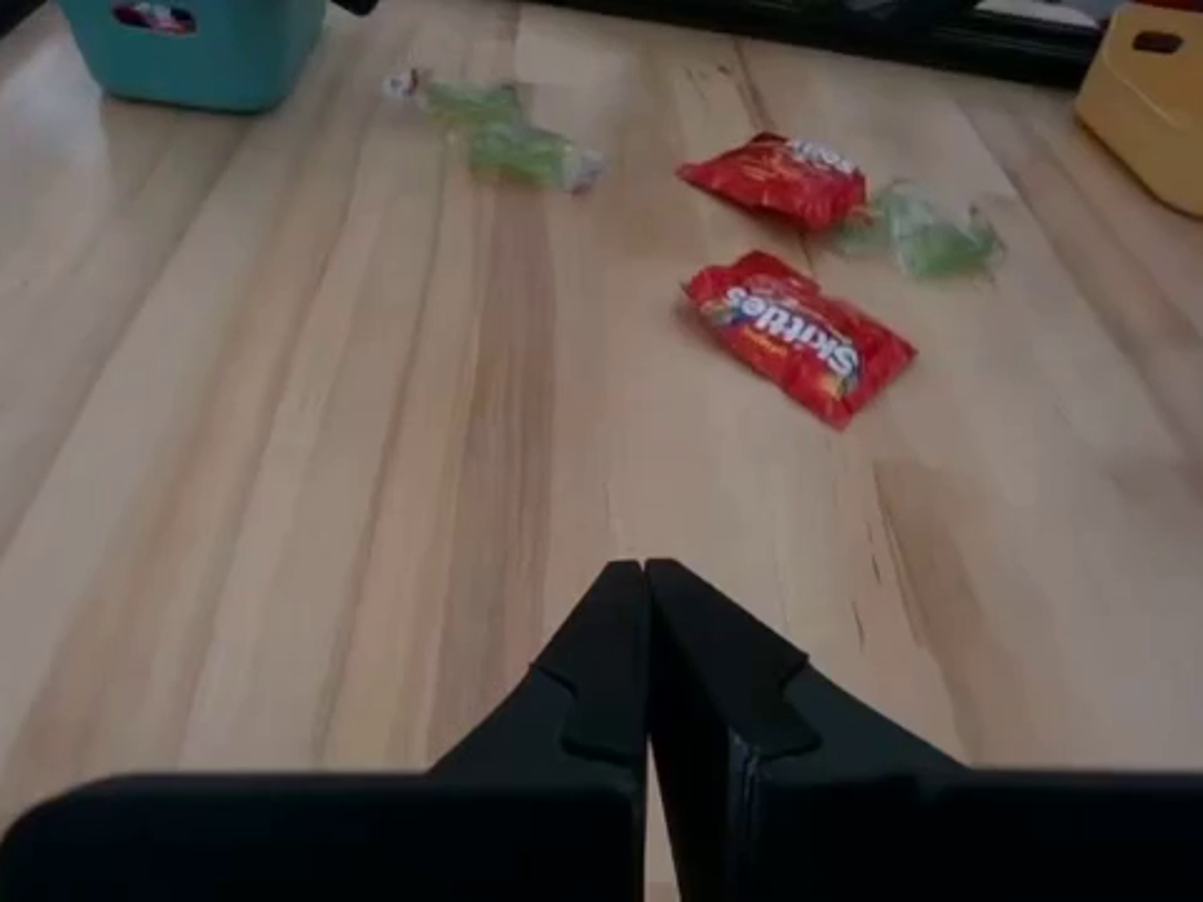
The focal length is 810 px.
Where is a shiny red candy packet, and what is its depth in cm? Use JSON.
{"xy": [788, 176], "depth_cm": 36.9}
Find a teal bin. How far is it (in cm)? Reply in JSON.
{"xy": [209, 53], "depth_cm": 34.0}
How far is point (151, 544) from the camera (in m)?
0.218
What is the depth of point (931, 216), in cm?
37.0
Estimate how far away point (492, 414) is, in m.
0.267
